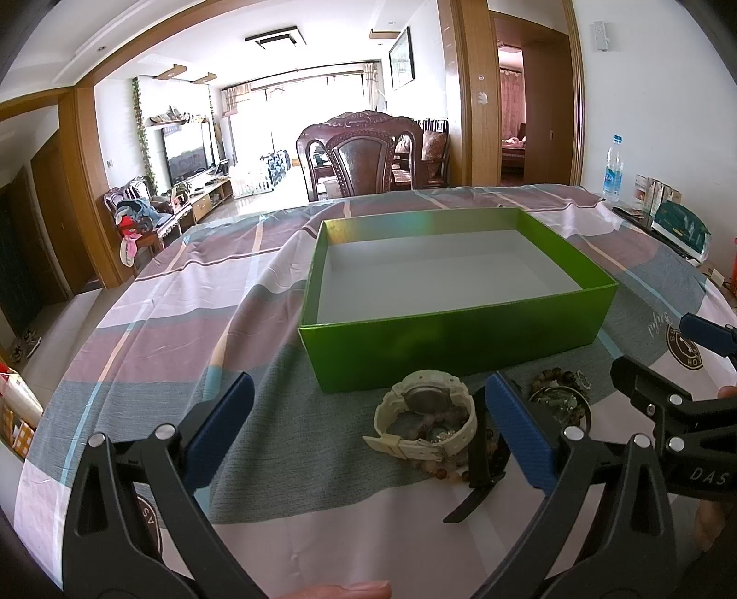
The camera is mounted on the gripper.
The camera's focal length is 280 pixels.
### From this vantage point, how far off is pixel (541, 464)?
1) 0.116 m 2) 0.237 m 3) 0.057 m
3

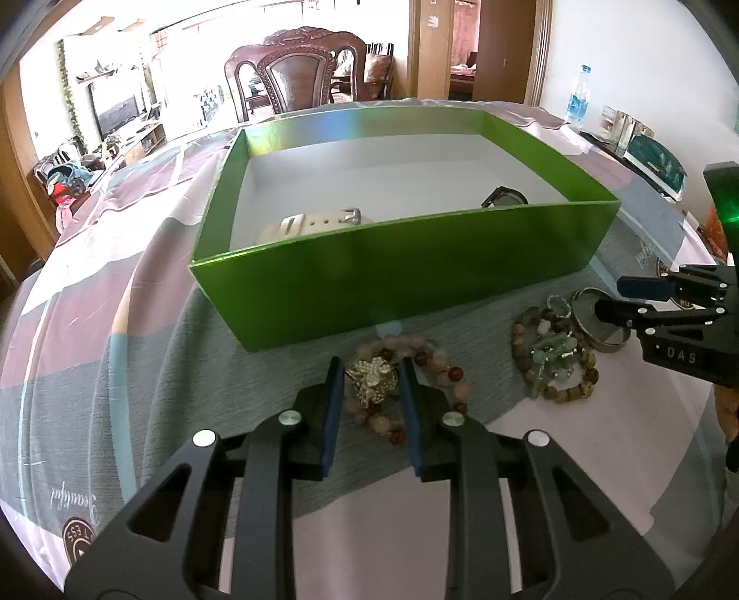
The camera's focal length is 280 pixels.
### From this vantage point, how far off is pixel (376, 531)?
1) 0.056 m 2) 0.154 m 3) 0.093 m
3

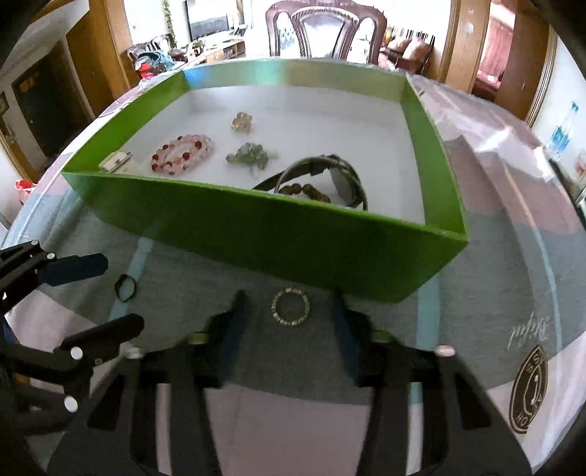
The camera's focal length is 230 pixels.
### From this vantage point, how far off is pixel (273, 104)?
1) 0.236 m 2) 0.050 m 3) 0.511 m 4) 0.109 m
1

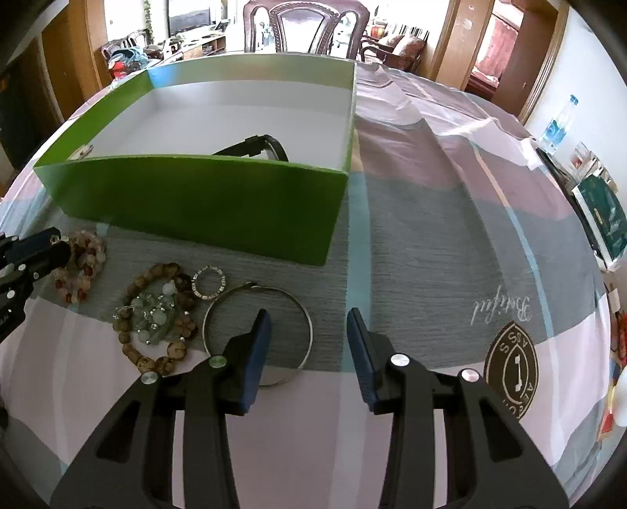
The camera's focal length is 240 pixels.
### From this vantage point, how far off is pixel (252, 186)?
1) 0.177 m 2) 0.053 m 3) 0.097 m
3

